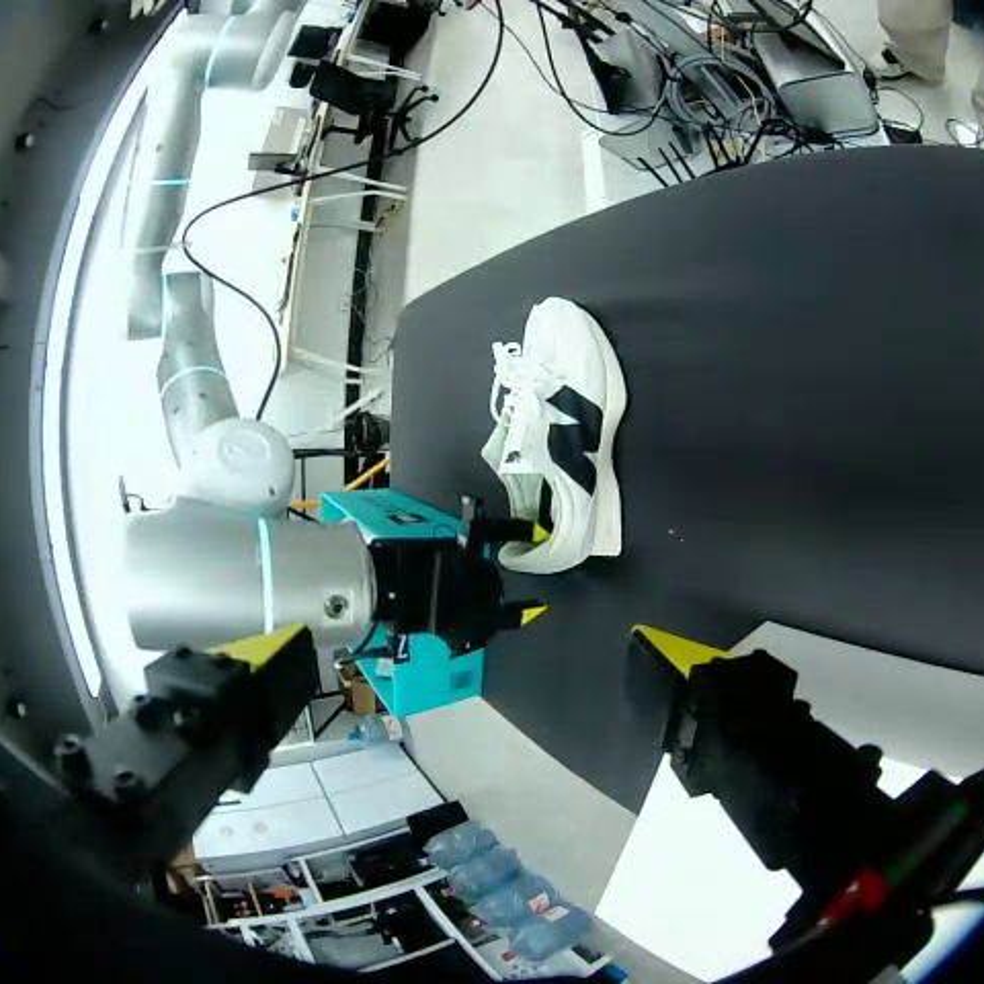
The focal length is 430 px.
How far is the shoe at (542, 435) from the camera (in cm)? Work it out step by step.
Physical size ~ 12.2 cm
Edge pixels: (493, 433), (614, 438)
Size in pixels = sqrt((614 - 493)**2 + (438 - 433)**2) = 121 px
Depth = focal length * physical size / size in pixels = 430 * 12.2 / 121 = 43.4 cm
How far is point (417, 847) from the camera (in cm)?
207.3
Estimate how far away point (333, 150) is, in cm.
275.1
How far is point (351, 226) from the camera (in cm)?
310.8
